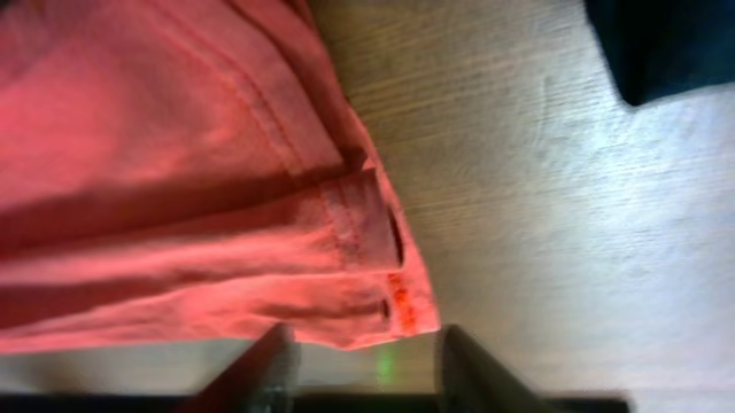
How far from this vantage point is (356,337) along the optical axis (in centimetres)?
18.9

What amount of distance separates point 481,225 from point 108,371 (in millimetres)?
407

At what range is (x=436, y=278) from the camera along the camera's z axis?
179mm

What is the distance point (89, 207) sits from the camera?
6.17 inches

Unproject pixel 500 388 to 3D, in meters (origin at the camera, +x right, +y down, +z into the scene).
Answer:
(0.025, 0.034, 0.068)

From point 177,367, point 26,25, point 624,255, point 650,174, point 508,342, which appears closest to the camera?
point 26,25

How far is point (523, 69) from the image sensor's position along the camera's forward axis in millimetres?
99

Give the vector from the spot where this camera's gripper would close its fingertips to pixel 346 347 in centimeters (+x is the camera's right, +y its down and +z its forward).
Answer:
(-0.9, 4.0, 10.2)

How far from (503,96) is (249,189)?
8.6 centimetres

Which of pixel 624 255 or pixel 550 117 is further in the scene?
pixel 624 255

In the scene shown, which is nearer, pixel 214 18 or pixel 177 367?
pixel 214 18

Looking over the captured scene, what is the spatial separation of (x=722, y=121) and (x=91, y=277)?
249 millimetres

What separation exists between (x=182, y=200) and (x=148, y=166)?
1.6 centimetres

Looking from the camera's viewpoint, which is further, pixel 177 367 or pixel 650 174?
pixel 177 367

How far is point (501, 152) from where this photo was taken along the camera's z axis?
0.12 meters

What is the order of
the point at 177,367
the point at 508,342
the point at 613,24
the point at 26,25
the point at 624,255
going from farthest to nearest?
the point at 177,367 → the point at 508,342 → the point at 624,255 → the point at 26,25 → the point at 613,24

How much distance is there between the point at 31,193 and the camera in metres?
0.16

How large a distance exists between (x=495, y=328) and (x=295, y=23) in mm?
189

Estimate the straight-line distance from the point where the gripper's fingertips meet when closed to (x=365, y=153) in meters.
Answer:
0.06

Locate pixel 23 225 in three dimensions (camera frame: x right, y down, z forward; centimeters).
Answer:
(-16.1, 0.9, 17.4)

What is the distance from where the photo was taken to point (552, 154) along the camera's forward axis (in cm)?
11.8

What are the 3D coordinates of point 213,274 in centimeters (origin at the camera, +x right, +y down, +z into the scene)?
(-5.9, 2.7, 14.5)

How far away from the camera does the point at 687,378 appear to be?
233 mm

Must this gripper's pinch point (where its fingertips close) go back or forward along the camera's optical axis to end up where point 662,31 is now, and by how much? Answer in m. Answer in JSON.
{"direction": "back", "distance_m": 0.028}

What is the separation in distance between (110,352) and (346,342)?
0.26 m

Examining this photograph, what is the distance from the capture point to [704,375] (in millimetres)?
228

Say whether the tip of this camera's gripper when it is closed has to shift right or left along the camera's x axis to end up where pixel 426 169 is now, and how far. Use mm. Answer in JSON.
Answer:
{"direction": "right", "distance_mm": 22}
